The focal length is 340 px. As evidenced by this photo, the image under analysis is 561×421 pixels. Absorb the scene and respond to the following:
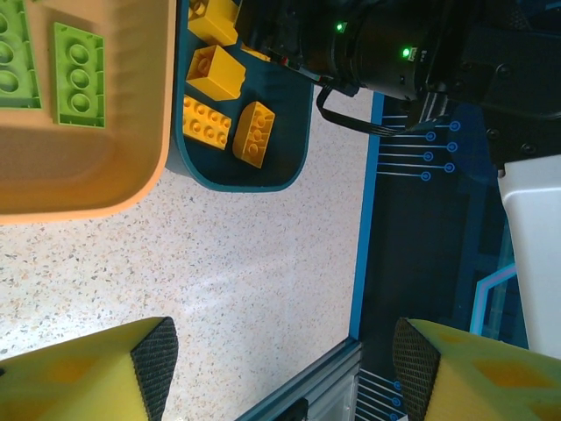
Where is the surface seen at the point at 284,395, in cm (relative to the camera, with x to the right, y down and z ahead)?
(0.6, 28.4, 52.1)

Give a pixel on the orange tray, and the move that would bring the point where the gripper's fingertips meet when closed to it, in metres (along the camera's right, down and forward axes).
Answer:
(88,174), offset (-0.143, -0.060, 0.157)

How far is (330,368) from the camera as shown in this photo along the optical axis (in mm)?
632

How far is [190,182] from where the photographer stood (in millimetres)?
334

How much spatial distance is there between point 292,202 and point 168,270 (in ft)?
0.657

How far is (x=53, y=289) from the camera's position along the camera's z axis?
0.821 feet

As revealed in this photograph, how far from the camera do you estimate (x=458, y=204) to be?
0.605 metres

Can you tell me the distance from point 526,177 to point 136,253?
28.7 centimetres

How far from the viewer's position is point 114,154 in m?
0.257

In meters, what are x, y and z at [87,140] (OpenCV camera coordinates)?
(-0.143, -0.051, 0.250)

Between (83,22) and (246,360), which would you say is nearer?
(83,22)

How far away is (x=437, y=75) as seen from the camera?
19.1 cm

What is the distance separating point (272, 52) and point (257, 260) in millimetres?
247

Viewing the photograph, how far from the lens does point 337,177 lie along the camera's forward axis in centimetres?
55.8

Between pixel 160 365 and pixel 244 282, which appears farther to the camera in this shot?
pixel 244 282

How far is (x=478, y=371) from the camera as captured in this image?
6.3 centimetres

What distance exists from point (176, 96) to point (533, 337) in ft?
0.903

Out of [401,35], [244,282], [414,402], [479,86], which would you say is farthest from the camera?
[244,282]
